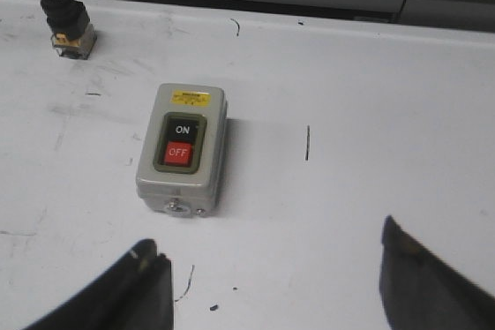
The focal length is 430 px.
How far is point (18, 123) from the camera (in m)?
0.39
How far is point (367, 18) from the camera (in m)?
0.48
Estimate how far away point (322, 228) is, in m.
0.35
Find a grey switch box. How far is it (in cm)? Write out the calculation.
Position in the image: (183, 146)
Endpoints: (172, 214), (191, 86)
Apparent span = √((191 − 172)² + (214 − 86)²) = 129 px
Physical span ≈ 10.5 cm
Distance from the camera = focal length × physical span ÷ apparent span = 430 × 10.5 ÷ 129 = 35.0 cm
